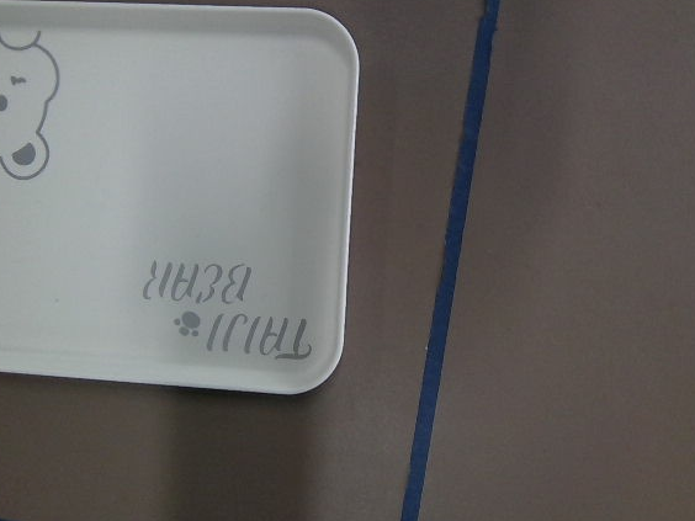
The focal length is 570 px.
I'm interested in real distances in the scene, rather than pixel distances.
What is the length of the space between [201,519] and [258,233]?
7.11 inches

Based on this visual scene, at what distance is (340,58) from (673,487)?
318mm

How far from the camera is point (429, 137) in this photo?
1.090 ft

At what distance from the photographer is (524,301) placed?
33.6 cm

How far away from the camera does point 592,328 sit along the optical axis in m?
0.336

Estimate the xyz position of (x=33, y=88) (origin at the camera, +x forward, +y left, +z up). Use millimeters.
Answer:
(341, 191, 105)

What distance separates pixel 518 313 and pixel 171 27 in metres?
0.266

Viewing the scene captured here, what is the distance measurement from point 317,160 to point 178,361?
0.149 meters

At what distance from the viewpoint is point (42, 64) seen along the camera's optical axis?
13.38 inches

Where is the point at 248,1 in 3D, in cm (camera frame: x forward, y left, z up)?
(33.2, 5.9, 15.3)

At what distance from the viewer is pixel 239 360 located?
0.346 m

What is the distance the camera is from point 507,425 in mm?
342

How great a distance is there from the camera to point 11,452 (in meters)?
0.357

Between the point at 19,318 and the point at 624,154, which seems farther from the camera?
the point at 19,318

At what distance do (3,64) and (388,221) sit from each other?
0.254 meters

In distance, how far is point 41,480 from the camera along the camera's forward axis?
0.358 metres

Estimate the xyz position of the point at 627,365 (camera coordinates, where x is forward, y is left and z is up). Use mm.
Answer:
(336, -163, -61)

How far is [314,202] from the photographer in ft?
1.107

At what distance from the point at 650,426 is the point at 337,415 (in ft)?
0.602

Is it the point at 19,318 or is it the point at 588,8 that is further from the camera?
the point at 19,318
